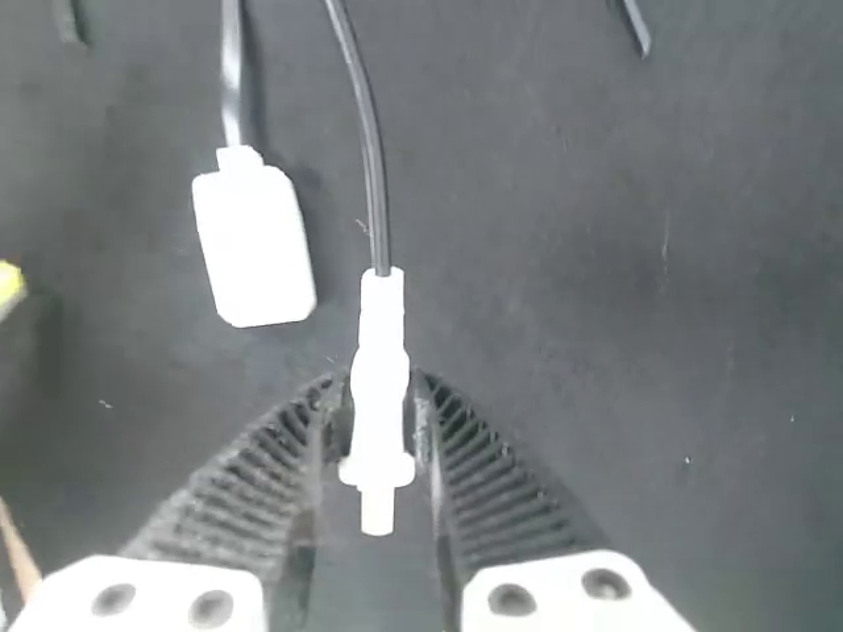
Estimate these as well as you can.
grip width for the white plug at (250, 224):
3.4 cm
the white plug at (250, 224) depth estimate:
20.3 cm
the white plug at (250, 224) actual length:
6.4 cm
